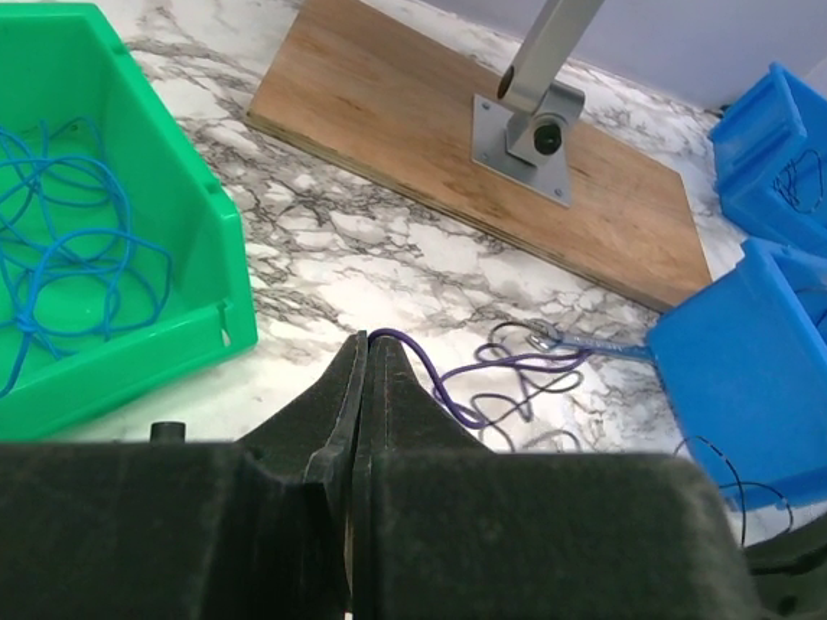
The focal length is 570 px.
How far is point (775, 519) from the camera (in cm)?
40.2
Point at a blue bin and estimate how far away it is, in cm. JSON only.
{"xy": [752, 353], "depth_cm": 36.5}
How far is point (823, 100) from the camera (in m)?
0.728
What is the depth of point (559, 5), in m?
0.390
